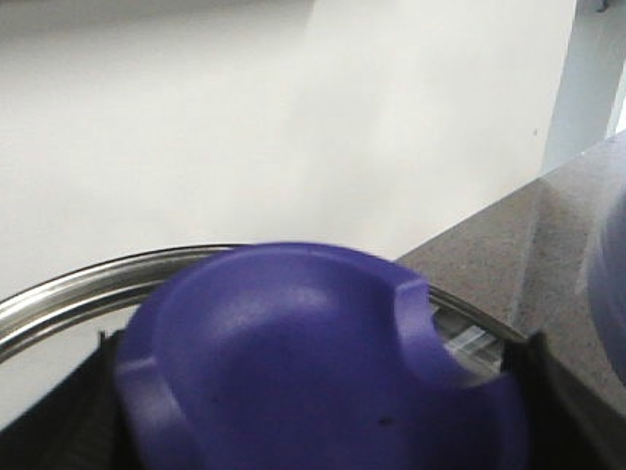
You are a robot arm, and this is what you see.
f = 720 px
how far the spot at (434, 280) from the spot at (483, 200)
(in cm) 16.3 cm.
Okay, the spot at (429, 386) versus the spot at (92, 339): which one's closer to the camera? The spot at (429, 386).
what is distance of the spot at (41, 226) to the camera
(in cm) 38.0 cm.
I need the actual distance from the spot at (92, 339) to the spot at (620, 78), not the on-screen one. (in cm) 152.9 cm.
How far is the spot at (483, 200) from me, looking through this camera? (in cm) 77.1 cm.
Work out how far the spot at (32, 301) is from the camera's viewpoint. (in cm) 17.3 cm.
